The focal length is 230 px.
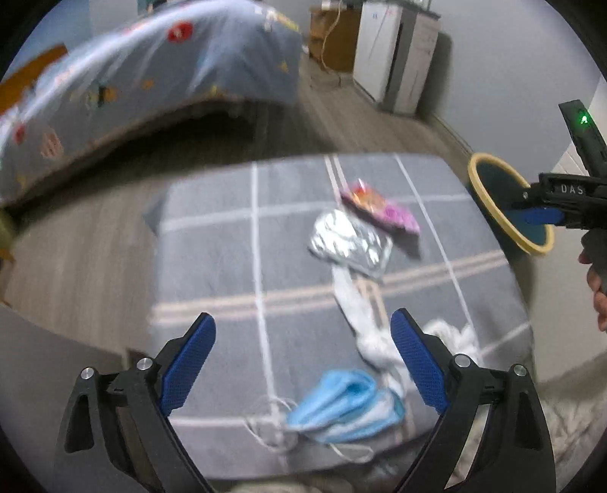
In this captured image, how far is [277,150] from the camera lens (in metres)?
0.725

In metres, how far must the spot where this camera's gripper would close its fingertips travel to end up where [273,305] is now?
0.117

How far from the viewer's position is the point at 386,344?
197mm

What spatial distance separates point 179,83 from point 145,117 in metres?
0.163

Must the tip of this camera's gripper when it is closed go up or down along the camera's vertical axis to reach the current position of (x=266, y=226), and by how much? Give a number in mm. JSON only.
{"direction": "up", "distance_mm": 65}

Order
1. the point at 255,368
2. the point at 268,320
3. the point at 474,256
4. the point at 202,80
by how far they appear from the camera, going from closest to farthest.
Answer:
the point at 255,368
the point at 268,320
the point at 474,256
the point at 202,80

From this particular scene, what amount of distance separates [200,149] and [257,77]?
0.353 m

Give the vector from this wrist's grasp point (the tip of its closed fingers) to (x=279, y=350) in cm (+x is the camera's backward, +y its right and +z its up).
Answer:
(-8.5, -2.4, -6.5)

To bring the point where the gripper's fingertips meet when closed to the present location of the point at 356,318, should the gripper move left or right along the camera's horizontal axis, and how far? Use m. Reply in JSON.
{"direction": "right", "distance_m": 0.052}

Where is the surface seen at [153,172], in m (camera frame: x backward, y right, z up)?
(-0.664, -0.531, 0.274)

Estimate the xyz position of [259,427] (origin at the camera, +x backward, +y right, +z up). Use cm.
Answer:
(-17.3, -4.3, -16.8)

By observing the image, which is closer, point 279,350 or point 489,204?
point 279,350

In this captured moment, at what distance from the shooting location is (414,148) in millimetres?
798

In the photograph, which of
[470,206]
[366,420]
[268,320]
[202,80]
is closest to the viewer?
[366,420]

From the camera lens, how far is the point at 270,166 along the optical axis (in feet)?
1.133

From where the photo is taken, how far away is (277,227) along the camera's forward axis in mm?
290

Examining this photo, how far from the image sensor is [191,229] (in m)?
0.282

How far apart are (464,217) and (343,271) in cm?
23.8

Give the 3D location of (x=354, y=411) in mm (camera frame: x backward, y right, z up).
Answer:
(-160, 43, -136)

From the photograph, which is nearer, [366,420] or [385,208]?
[366,420]

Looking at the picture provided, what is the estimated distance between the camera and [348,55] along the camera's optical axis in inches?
44.36

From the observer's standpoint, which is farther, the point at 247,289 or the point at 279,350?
the point at 247,289

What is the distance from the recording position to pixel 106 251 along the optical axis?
19.81 inches

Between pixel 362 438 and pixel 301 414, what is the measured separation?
0.267 ft

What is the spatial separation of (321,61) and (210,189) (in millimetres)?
1526

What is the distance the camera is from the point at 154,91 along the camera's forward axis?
1.501ft

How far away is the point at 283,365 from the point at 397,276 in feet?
0.542
